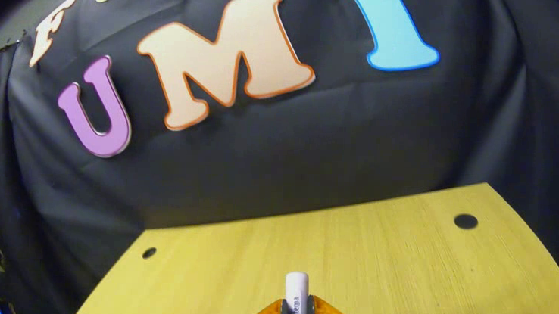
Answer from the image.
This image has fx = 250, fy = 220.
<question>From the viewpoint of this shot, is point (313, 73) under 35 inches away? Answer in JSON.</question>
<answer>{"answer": true}</answer>
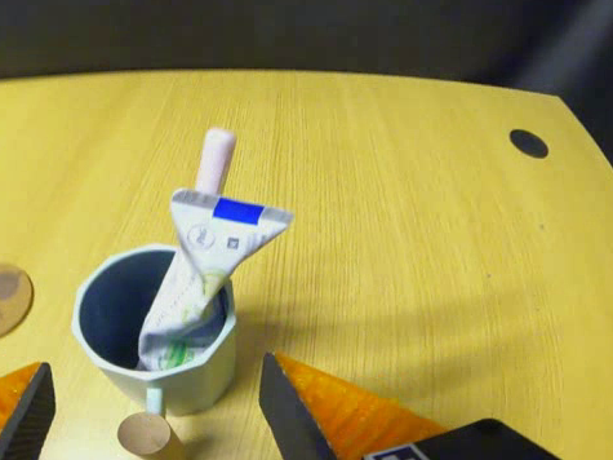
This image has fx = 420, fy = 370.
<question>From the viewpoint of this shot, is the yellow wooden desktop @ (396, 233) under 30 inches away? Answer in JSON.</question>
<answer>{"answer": true}</answer>
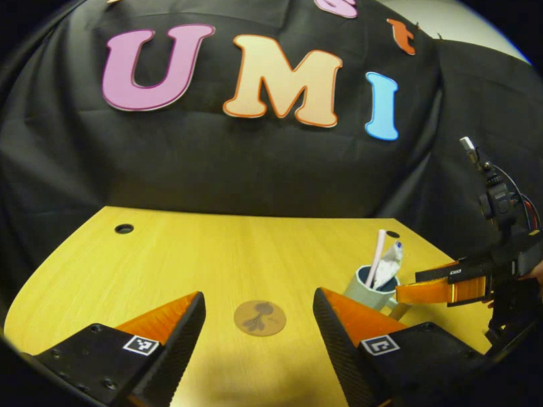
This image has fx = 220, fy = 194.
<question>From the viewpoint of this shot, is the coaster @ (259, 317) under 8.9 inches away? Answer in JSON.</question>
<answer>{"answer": false}</answer>
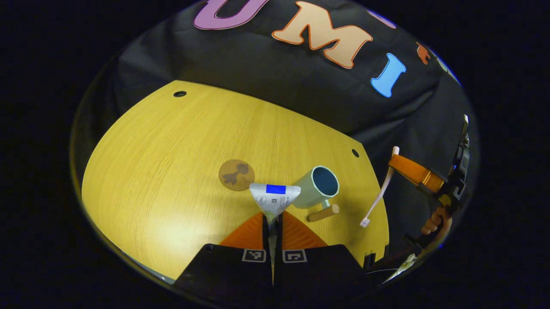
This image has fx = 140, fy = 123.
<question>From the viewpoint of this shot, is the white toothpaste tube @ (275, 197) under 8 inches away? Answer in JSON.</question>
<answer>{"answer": true}</answer>
